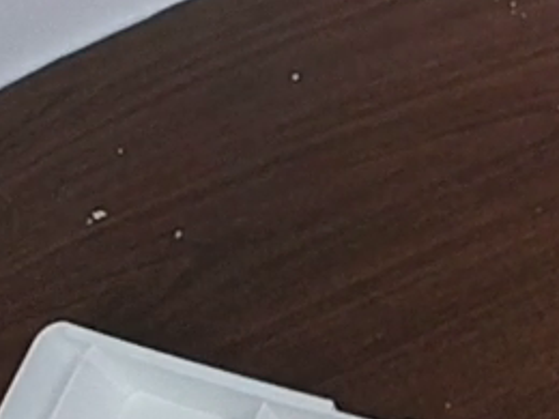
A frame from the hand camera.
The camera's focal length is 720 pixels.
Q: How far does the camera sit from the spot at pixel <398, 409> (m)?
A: about 0.277 metres
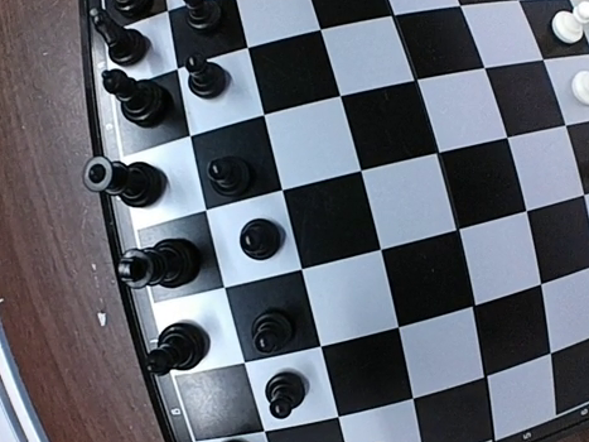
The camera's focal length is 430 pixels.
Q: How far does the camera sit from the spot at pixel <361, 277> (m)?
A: about 0.163 metres
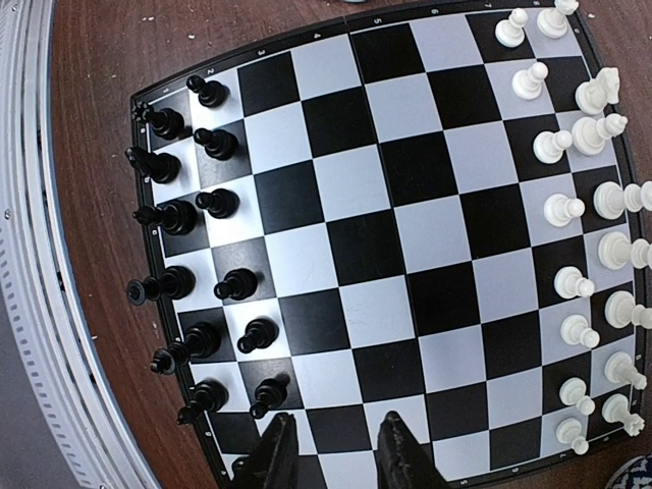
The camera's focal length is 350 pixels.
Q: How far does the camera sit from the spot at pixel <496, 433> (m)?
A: about 0.154 metres
